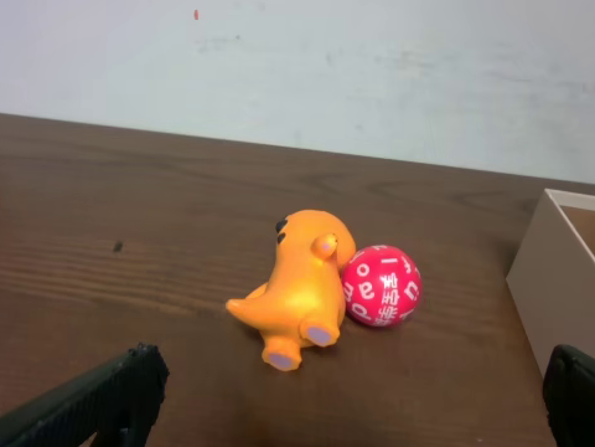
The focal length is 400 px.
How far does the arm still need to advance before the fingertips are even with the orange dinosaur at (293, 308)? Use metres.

0.134

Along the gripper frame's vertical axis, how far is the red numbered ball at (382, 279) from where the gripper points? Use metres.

down: 0.092

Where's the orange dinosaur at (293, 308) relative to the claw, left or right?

left

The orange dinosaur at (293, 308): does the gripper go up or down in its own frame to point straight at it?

down

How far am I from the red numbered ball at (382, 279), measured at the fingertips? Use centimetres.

19.8

